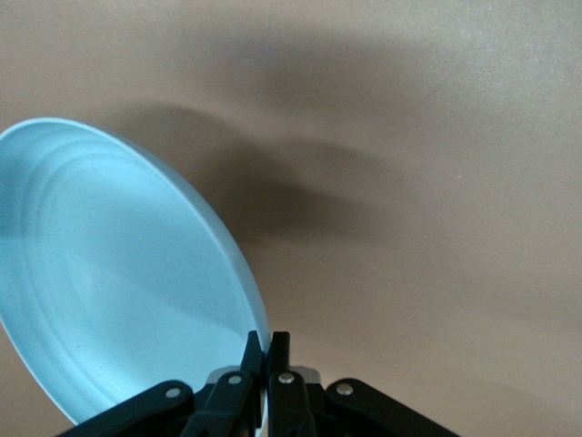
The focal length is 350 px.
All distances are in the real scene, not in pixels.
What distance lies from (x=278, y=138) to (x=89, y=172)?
11.6 cm

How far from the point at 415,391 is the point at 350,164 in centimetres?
20.4

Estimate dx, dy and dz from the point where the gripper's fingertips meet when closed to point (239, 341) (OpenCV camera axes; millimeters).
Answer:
(-16, 0, 10)

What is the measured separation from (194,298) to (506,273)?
0.659 ft

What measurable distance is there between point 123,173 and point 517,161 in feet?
0.705

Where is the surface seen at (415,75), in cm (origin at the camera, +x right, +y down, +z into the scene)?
(6.9, -8.3, 19.9)

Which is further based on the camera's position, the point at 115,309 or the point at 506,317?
the point at 506,317

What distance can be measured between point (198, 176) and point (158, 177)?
110 mm

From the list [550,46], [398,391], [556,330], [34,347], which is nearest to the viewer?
[550,46]

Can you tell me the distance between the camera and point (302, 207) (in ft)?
0.829

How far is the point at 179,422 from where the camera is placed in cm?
10.5

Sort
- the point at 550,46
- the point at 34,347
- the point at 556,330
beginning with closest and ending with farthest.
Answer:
the point at 550,46, the point at 34,347, the point at 556,330

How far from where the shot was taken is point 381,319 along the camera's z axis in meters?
0.274

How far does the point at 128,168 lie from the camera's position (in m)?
0.160

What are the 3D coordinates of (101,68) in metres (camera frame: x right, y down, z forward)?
(-0.136, -0.107, 0.247)

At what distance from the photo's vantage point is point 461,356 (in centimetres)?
27.0

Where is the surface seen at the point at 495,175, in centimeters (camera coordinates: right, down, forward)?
(12.2, -2.7, 21.1)

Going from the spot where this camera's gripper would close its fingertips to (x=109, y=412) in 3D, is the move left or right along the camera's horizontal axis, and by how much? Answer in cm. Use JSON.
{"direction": "left", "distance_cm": 4.2}

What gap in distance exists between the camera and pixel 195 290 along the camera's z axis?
17.7 centimetres

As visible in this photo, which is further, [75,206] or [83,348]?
[83,348]

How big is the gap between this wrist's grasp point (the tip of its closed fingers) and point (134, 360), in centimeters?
9.8

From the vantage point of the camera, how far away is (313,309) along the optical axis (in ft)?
0.939

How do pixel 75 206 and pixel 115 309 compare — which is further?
pixel 115 309

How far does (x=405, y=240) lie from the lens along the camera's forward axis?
243 mm

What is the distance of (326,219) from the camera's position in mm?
252

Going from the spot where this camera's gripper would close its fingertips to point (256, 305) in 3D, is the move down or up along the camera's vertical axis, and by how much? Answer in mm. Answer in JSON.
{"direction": "up", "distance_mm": 24}

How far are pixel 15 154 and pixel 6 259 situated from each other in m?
0.070
